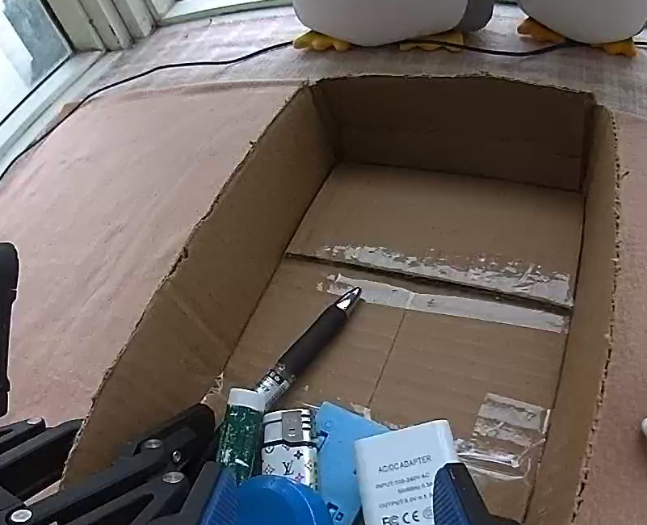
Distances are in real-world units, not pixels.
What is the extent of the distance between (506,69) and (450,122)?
144mm

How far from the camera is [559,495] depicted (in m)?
0.127

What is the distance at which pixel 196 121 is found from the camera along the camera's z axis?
40.9 cm

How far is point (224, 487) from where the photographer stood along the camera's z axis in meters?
0.103

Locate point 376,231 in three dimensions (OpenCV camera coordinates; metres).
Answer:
(0.028, -0.017, 0.268)

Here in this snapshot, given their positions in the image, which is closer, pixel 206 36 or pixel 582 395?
pixel 582 395

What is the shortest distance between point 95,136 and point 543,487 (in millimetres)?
481

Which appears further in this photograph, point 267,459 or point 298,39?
point 298,39

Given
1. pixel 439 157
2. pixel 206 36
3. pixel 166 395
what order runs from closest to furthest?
pixel 166 395 < pixel 439 157 < pixel 206 36

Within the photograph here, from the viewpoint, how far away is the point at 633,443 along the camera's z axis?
17.1cm

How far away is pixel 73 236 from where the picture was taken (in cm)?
35.9

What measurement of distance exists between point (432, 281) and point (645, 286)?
0.113 m

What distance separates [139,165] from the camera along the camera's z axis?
0.391 m

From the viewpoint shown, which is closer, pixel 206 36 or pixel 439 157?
pixel 439 157

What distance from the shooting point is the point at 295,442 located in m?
0.186

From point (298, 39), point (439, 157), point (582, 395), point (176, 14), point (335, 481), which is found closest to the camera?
point (582, 395)

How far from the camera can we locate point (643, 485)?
0.159 meters

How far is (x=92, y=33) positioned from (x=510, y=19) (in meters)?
0.523

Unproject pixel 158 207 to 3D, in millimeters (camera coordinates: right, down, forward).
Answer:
(-118, -42, 346)

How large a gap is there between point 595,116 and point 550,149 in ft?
0.117

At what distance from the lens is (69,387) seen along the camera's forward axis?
10.47 inches

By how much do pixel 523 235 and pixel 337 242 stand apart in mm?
99

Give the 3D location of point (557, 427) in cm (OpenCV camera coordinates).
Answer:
(8.9, 5.9, 16.5)
